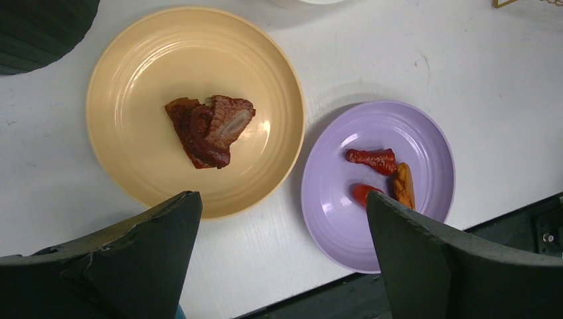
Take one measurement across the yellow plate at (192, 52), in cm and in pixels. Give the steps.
Real span ≈ 19.8 cm
Edge pixels: (89, 87), (302, 134)
Span in pixels = √((302 − 89)² + (134 − 87)²) = 218 px
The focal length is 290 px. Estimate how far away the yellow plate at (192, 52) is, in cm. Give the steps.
Depth = focal length × real span / span in pixels = 290 × 19.8 / 218 = 26.3 cm
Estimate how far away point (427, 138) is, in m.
0.347
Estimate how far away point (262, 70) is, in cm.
29.7
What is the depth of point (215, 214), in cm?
28.5
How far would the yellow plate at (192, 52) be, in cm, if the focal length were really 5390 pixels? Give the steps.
Depth = focal length × real span / span in pixels = 5390 × 19.8 / 218 = 489.6 cm
